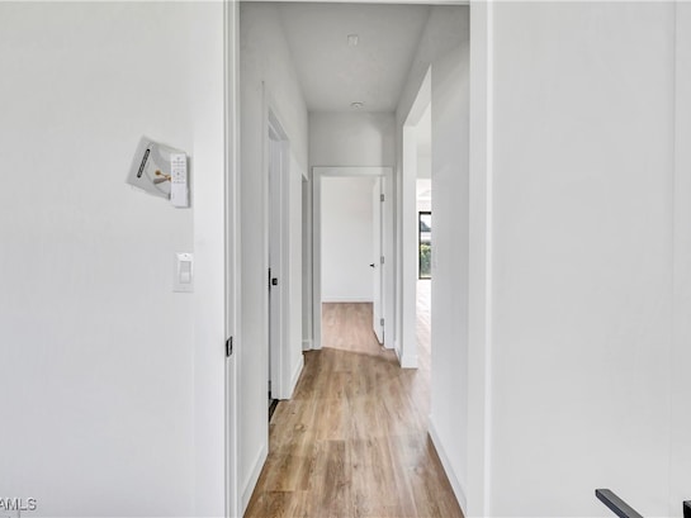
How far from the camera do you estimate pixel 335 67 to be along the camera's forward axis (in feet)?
10.3

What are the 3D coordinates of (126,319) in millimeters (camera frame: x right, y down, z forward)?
(-694, 193, 1248)

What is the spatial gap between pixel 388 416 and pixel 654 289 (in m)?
2.31

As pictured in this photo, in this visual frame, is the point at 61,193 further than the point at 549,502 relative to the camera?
Yes

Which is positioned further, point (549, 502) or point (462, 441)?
point (462, 441)

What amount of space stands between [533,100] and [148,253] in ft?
3.78

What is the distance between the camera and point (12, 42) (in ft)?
4.06

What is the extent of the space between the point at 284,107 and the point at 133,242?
187cm

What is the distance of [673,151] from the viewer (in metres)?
0.49

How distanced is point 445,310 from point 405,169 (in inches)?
79.9

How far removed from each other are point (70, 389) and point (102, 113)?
88 cm

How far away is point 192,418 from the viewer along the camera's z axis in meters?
1.25

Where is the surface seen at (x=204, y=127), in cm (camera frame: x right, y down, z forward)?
(-43, -41, 120)

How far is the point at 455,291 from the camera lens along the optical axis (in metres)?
1.76

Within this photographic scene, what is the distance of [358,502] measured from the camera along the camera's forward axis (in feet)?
5.70

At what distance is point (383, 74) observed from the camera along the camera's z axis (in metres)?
3.22

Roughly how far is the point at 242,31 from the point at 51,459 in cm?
199

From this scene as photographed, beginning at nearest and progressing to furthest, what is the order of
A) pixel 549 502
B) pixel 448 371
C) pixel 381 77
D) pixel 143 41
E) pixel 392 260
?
pixel 549 502, pixel 143 41, pixel 448 371, pixel 381 77, pixel 392 260

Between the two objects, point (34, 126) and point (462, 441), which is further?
point (462, 441)

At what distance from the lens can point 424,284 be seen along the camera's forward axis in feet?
34.1

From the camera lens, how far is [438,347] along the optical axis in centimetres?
217

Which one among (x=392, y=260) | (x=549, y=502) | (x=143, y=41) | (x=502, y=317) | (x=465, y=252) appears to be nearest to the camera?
(x=549, y=502)

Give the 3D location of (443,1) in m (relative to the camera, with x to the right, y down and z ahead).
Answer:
(0.38, -1.00, 1.48)
